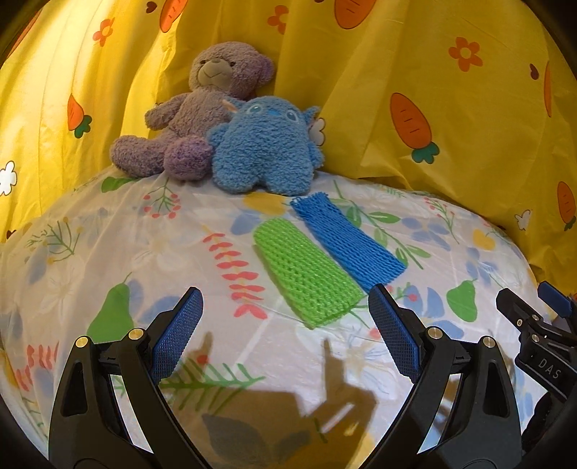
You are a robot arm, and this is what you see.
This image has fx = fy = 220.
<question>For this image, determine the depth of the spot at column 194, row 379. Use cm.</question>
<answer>12.6 cm</answer>
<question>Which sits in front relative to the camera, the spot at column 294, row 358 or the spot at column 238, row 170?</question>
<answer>the spot at column 294, row 358</answer>
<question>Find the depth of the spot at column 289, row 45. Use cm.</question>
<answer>31.0 cm</answer>
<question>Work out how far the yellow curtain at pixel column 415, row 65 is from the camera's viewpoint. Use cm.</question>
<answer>28.3 cm</answer>
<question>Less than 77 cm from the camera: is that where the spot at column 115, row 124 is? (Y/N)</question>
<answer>Y</answer>
